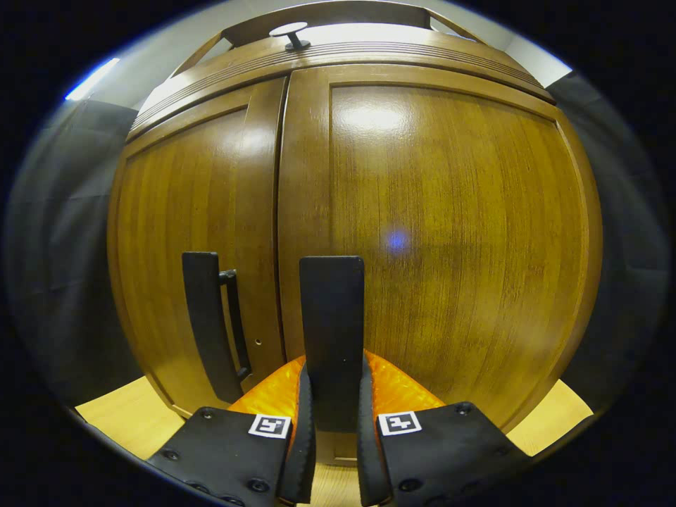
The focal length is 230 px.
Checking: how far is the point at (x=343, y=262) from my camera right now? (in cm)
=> 9.9 centimeters
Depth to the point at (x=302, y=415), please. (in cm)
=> 6.7 centimeters
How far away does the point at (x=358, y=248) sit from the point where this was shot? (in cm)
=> 13.5 centimeters
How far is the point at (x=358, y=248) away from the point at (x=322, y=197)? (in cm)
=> 4.2 centimeters
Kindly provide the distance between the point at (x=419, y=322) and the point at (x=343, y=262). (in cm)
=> 7.3 centimeters
